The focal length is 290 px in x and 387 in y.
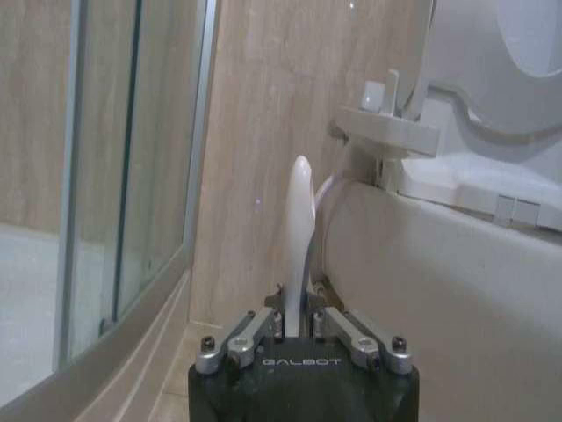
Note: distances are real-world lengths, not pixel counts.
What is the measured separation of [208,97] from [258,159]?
17.9 cm

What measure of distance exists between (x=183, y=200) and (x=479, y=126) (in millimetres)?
675

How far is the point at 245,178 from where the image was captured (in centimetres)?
77.7

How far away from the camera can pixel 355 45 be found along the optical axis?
0.77 m

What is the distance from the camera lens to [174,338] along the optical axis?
0.67m

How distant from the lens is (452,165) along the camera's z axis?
49.9cm

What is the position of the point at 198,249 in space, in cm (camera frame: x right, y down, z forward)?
(-23.5, 7.0, 77.9)

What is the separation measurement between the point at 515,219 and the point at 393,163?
231 millimetres

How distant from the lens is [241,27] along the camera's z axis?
74.5 cm

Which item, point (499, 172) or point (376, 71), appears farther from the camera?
point (376, 71)

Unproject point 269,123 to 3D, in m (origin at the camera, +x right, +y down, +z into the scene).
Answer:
(-0.041, -0.185, 0.772)

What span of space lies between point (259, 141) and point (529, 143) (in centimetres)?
57.7

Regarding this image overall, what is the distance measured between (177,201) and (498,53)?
688 mm

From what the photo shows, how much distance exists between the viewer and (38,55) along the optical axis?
713 mm

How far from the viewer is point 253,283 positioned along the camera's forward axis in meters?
0.80

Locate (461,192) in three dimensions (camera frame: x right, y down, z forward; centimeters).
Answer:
(29.5, -2.8, 47.3)

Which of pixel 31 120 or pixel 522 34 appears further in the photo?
pixel 31 120

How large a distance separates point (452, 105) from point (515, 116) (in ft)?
0.36

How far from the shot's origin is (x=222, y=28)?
29.24 inches

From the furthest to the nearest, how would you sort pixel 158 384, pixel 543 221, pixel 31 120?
pixel 31 120, pixel 158 384, pixel 543 221

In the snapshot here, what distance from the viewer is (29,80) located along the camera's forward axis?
71.7 cm

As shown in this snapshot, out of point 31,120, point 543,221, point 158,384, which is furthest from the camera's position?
point 31,120
